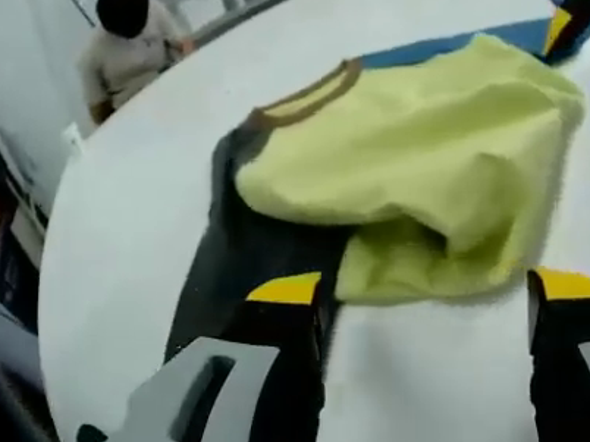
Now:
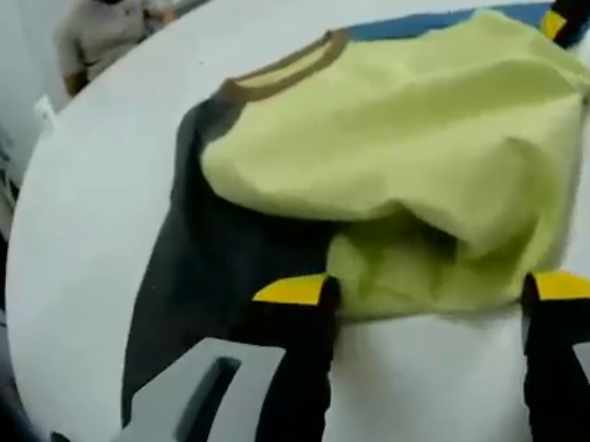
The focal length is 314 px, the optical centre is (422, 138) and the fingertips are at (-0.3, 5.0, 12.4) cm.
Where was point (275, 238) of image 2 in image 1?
[305, 243]
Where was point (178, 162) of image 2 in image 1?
[214, 184]
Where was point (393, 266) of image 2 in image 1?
[397, 260]
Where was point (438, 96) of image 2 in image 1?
[439, 119]
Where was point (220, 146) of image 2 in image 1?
[254, 168]
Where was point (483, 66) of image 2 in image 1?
[476, 91]
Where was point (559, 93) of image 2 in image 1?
[540, 109]
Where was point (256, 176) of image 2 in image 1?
[287, 193]
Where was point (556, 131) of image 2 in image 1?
[534, 144]
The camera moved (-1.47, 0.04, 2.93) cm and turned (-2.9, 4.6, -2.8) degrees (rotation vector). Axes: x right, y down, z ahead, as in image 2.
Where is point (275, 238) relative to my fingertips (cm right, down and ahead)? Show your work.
Same point in image 1: (305, 243)
Lens distortion: noticeable, but triangulation still works here
With the camera's turn undone = (305, 243) rotated by (2.9, -4.6, 2.8) degrees = (273, 222)
Shift in y = 222 − 238 = -16 px
Pixels from centre = 222 − 138 = 84 px
Depth = (focal length × move down − pixels from centre × move ahead) / shift = (314 × 0.04 − 84 × 2.93) / (-16) = (12.56 − 246.12) / (-16) = -233.56 / (-16) = 14.6 cm
Right of the camera ≈ -7.8 cm
Down from the camera ≈ 5.2 cm
From the fingertips = (right, down, depth) − fingertips = (-7.8, 5.2, 14.6) − (-0.3, 5.0, 12.4) = (-7.5, 0.2, 2.2) cm
Between the fingers? no
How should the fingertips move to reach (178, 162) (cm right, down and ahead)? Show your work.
Same point in image 1: (214, 184)
Lens distortion: too large to triangulate
Estimated depth ≈ 17.7 cm
Right of the camera ≈ -17.9 cm
Down from the camera ≈ 1.7 cm
From the fingertips = (right, down, depth) − fingertips = (-17.9, 1.7, 17.7) − (-0.3, 5.0, 12.4) = (-17.6, -3.3, 5.3) cm
Between the fingers? no
